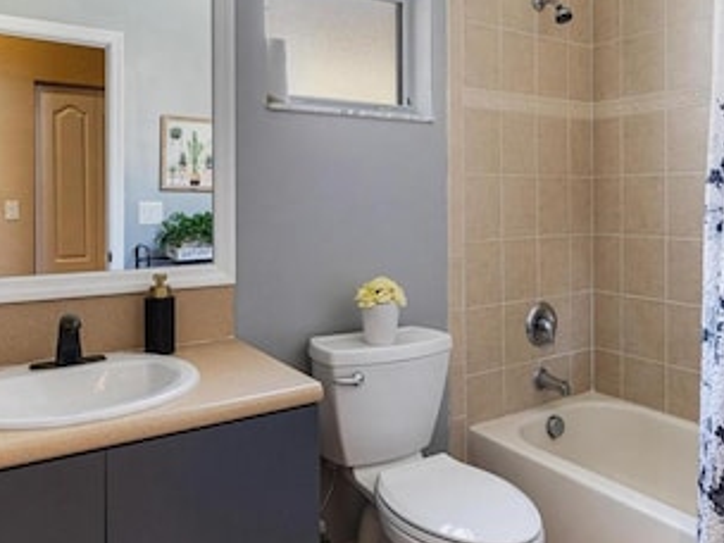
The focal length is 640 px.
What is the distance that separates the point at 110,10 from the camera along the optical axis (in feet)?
5.15

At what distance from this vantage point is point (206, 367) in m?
1.50

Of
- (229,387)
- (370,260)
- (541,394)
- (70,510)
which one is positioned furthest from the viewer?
(541,394)

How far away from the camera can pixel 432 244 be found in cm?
213

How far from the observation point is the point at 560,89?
2.39 meters

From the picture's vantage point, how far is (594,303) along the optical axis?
2.57 m

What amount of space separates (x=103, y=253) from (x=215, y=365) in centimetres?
41

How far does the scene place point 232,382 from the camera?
4.53 ft

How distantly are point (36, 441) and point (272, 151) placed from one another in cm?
100

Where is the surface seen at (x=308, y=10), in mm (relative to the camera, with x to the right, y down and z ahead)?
(-171, -841, 1979)

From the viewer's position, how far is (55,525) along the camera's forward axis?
1.11m

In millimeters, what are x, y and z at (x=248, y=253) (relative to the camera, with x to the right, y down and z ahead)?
(-317, -57, 1797)

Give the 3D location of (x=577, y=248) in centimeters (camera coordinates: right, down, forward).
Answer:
(85, -10, 251)

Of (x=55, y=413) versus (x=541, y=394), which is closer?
(x=55, y=413)

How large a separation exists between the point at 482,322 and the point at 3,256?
1.49 m

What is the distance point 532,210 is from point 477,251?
310mm

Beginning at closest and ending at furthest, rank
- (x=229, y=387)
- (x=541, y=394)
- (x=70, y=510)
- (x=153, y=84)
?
(x=70, y=510)
(x=229, y=387)
(x=153, y=84)
(x=541, y=394)

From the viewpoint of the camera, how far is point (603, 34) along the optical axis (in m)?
2.43

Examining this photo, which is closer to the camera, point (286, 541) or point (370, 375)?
point (286, 541)

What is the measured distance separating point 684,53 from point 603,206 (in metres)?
0.63

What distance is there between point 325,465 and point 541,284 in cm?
105

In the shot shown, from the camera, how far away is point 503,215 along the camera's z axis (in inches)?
90.0

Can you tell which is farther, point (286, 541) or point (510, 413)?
point (510, 413)
